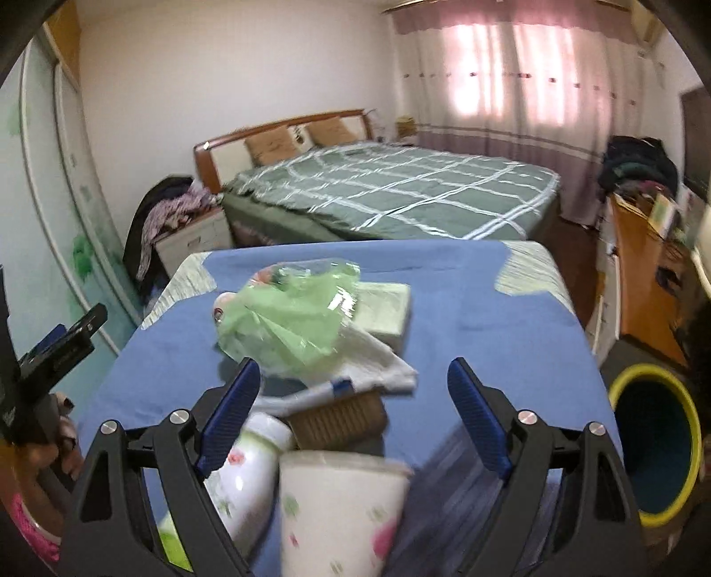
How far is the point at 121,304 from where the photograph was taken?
1206mm

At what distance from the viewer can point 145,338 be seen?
32.0cm

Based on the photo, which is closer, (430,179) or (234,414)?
(234,414)

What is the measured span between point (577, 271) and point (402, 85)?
295.1 centimetres

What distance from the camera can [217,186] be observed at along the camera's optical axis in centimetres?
197.2

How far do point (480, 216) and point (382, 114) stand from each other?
2.749 metres

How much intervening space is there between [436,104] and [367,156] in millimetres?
1366

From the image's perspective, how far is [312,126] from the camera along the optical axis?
7.569ft

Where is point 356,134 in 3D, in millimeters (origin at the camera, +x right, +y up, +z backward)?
(42, 1711, -2660)

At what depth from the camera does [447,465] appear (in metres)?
0.161

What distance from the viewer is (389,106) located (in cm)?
288.5

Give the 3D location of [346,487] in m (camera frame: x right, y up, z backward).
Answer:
(-0.003, -0.105, -0.118)

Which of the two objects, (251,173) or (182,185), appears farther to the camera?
(251,173)

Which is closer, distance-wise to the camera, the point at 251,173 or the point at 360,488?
the point at 360,488

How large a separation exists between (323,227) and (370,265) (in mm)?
766

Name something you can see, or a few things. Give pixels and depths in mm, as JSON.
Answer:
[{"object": "floral cup", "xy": [337, 511], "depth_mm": 108}, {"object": "blue cloth", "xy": [489, 319], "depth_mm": 269}, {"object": "brush", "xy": [337, 413], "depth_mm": 150}]

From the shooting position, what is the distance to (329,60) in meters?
2.147

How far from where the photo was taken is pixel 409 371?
0.228 m
